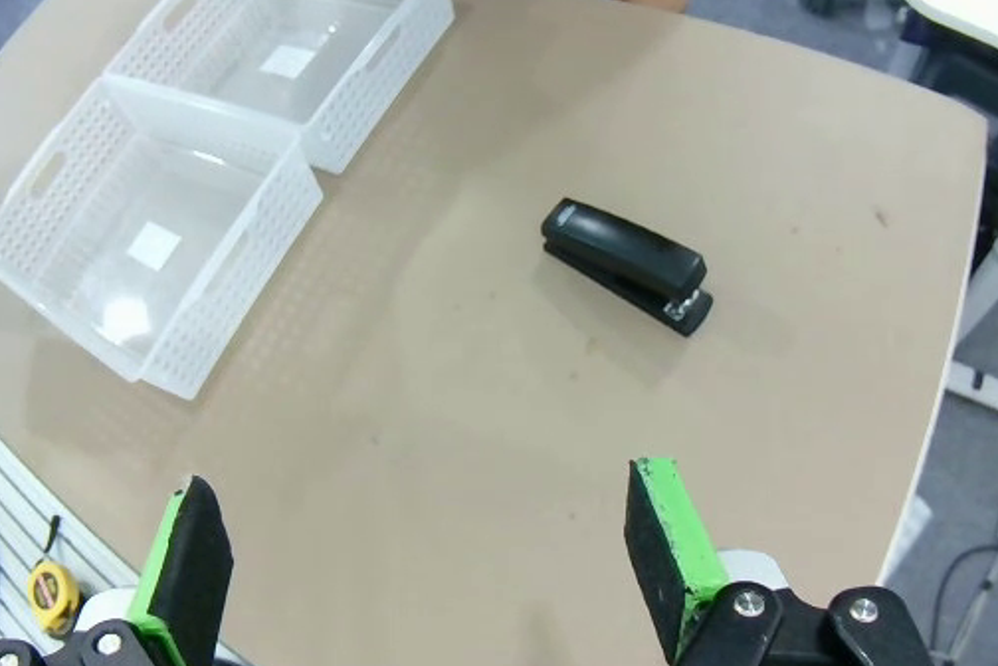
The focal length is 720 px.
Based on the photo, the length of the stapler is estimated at 5in.
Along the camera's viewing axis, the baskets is 20in out.
